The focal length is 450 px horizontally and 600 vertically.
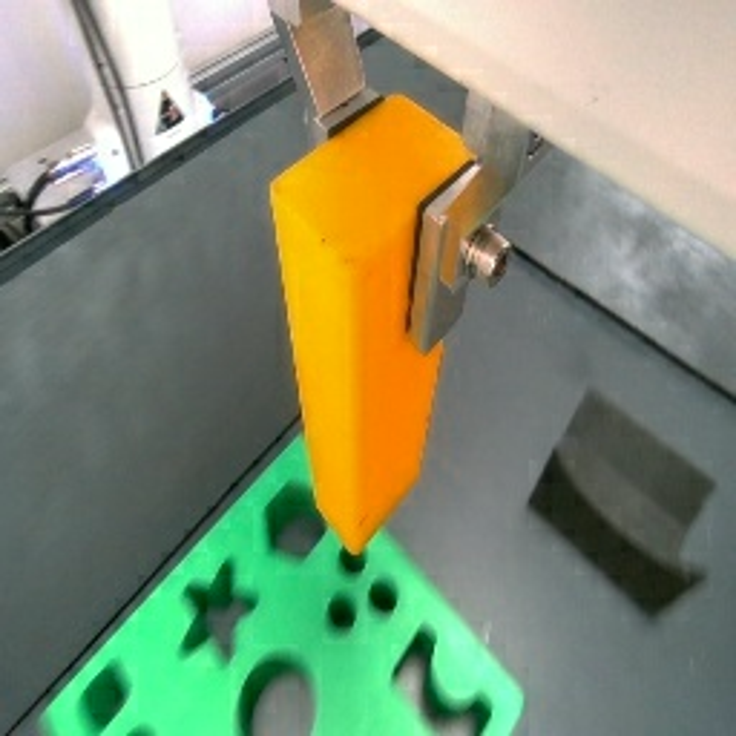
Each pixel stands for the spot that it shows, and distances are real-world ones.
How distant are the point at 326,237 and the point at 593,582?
38.0cm

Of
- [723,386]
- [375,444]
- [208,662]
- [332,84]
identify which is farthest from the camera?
[723,386]

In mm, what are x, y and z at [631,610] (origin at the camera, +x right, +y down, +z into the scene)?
(229, 152, 376)

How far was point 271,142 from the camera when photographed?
1.432ft

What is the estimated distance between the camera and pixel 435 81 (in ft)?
1.842

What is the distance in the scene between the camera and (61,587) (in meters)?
0.346

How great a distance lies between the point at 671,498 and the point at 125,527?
0.481m

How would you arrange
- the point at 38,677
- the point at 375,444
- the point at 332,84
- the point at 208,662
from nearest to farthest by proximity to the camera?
the point at 332,84 < the point at 375,444 < the point at 208,662 < the point at 38,677

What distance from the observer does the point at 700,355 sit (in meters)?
0.485

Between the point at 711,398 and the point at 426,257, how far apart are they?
509mm

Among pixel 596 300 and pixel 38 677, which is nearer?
pixel 38 677

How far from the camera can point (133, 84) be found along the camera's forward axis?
48.5 centimetres

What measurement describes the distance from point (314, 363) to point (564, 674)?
0.323m

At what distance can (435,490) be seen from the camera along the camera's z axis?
429 millimetres

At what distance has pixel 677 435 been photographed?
456 millimetres

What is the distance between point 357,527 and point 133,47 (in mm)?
466

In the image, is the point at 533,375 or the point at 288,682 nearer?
the point at 288,682

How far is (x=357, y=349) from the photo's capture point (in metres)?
0.136

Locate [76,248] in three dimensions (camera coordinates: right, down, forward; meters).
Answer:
(-0.221, -0.072, 0.348)

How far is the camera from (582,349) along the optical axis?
1.679 ft

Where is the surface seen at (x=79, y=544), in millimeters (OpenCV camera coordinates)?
(-221, 103, 352)

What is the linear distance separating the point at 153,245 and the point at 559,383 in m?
0.416

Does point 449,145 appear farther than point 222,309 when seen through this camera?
No
